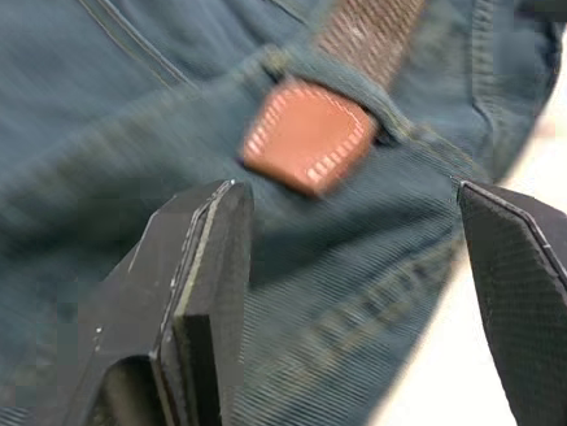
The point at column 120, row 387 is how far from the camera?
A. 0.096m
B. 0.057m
B
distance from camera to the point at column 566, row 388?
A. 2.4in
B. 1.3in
A
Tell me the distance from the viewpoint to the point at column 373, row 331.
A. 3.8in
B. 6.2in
B
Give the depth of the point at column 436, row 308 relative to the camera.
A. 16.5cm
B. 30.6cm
A
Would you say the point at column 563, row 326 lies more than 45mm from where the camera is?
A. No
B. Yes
B
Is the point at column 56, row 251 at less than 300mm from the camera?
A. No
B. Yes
B
